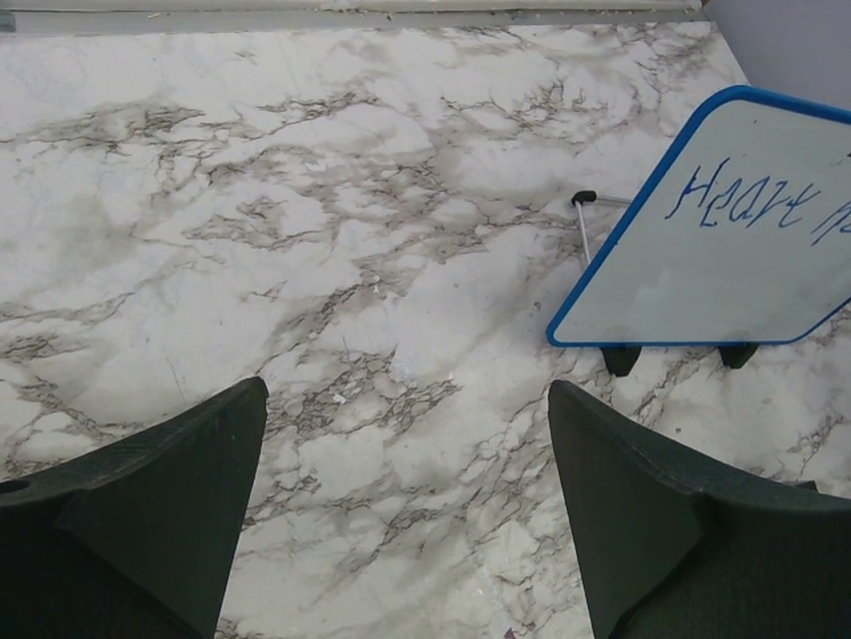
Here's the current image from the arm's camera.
i need the depth for the whiteboard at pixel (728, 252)

36.7cm

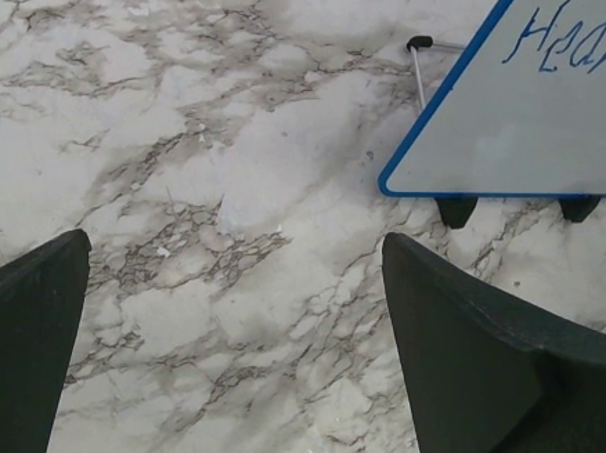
i need the depth for the whiteboard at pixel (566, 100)

36.4cm

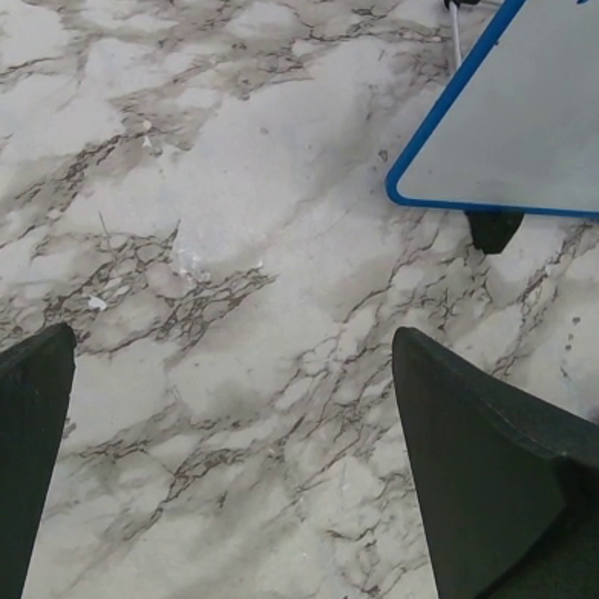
i need the depth for the whiteboard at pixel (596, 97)

28.4cm

